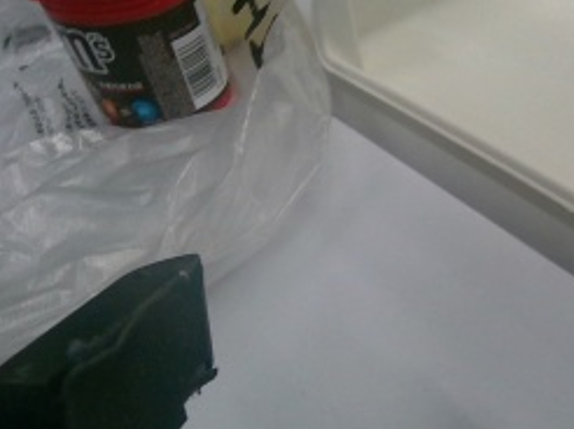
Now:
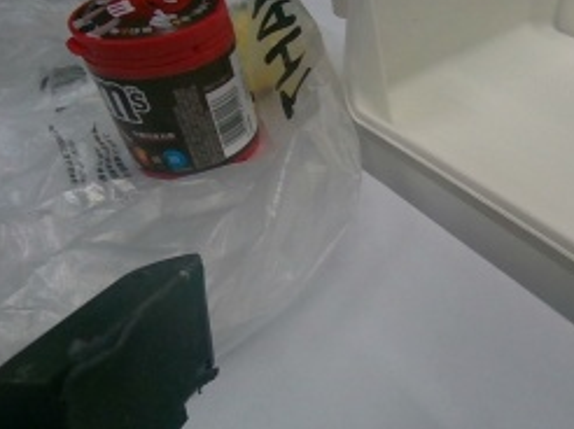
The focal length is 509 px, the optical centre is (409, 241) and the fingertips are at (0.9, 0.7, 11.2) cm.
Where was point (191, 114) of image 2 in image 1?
[158, 63]
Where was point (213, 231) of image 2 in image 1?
[182, 172]
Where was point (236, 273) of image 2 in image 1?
[206, 209]
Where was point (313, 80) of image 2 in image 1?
[280, 24]
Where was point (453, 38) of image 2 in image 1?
out of view
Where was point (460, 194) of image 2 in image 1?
[438, 140]
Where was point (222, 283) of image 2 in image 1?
[193, 218]
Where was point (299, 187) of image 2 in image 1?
[267, 127]
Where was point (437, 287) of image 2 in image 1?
[412, 226]
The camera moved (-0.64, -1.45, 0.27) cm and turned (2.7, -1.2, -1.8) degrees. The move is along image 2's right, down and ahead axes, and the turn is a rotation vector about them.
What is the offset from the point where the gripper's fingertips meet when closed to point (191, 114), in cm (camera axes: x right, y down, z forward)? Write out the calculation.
Same point in image 1: (158, 63)
Lens distortion: small
Without the rotation = (158, 63) rotated by (-2.7, 1.2, 1.8) degrees = (180, 84)
Parallax in y = 84 − 114 = -30 px
Pixels from centre = 84 − 241 = -157 px
Depth = (focal length × move down − pixels from centre × move ahead) / parallax = (509 × (-1.45) − (-157) × 0.27) / (-30) = (-738.05 − (-42.39)) / (-30) = -695.66 / (-30) = 23.2 cm
Right of the camera = (x − centre x) × depth / focal length = (191 − 409) × 23.2 / 509 = -9.9 cm
Down from the camera = (y − centre y) × depth / focal length = (114 − 241) × 23.2 / 509 = -5.8 cm
Offset = (right, down, depth) − fingertips = (-9.9, -5.8, 23.2) − (0.9, 0.7, 11.2) = (-10.8, -6.5, 12.0) cm
Between the fingers? no
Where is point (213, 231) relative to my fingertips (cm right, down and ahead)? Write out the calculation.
Same point in image 1: (182, 172)
Lens distortion: small
Without the rotation = (182, 172) rotated by (-2.7, 1.2, 1.8) degrees = (198, 190)
Parallax in y = 190 − 231 = -41 px
Pixels from centre = 190 − 241 = -51 px
Depth = (focal length × move down − pixels from centre × move ahead) / parallax = (509 × (-1.45) − (-51) × 0.27) / (-41) = (-738.05 − (-13.77)) / (-41) = -724.28 / (-41) = 17.7 cm
Right of the camera = (x − centre x) × depth / focal length = (213 − 409) × 17.7 / 509 = -6.8 cm
Down from the camera = (y − centre y) × depth / focal length = (231 − 241) × 17.7 / 509 = -0.3 cm
Offset = (right, down, depth) − fingertips = (-6.8, -0.3, 17.7) − (0.9, 0.7, 11.2) = (-7.7, -1.0, 6.5) cm
Between the fingers? no
